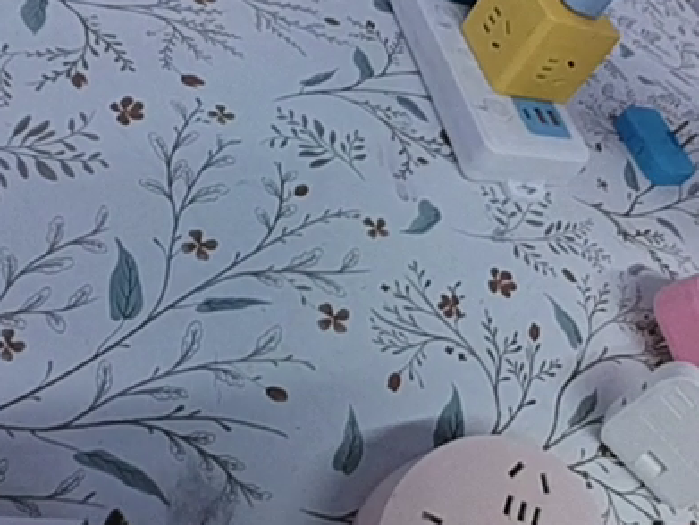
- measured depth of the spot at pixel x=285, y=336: 237 mm
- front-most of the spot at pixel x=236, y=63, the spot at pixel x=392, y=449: the spot at pixel x=392, y=449
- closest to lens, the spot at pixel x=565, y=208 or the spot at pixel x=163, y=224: the spot at pixel x=163, y=224
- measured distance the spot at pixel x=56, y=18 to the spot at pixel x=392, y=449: 269 mm
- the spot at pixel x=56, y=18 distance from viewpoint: 280 mm
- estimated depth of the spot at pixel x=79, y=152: 246 mm
